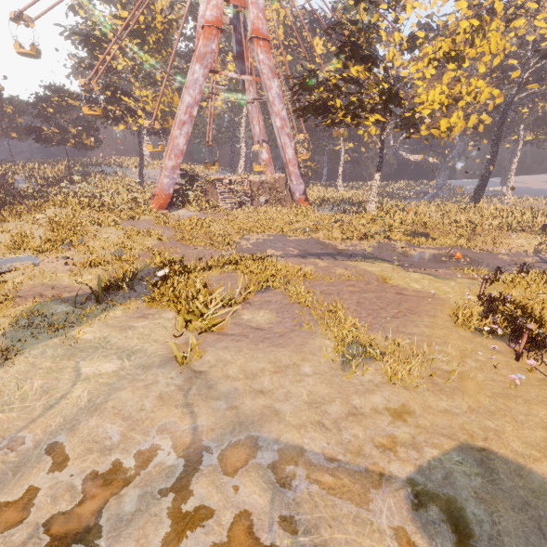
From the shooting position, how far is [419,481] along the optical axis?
3.98 metres

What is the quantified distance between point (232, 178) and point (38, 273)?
23.8 meters

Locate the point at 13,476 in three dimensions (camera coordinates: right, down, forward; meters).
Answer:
(-3.39, 2.66, 3.89)

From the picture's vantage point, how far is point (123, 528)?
3.36 metres

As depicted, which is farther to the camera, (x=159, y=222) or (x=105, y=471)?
(x=159, y=222)

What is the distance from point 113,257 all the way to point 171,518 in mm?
11145

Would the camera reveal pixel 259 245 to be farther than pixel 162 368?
Yes

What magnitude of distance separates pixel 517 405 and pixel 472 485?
7.90 ft

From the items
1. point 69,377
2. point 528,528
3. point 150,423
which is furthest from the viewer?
point 69,377

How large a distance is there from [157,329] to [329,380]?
4.33m

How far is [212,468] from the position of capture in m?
4.11

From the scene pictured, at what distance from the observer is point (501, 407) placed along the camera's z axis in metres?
5.37

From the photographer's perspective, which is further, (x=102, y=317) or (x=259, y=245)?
(x=259, y=245)

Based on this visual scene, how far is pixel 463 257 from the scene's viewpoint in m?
18.6

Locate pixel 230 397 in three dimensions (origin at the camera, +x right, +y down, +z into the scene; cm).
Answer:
(-77, 226, 535)

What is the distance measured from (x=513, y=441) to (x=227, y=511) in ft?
15.1

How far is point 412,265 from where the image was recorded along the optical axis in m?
16.3

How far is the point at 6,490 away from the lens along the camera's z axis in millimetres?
3733

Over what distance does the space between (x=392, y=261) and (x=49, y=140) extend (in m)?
45.8

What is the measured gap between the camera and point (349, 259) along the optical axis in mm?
16739

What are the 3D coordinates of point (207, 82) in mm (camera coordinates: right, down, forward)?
(-11681, -34014, 54238)

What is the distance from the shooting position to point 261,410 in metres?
5.07

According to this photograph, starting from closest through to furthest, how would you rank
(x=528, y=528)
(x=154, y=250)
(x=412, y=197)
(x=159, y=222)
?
(x=528, y=528) → (x=154, y=250) → (x=159, y=222) → (x=412, y=197)
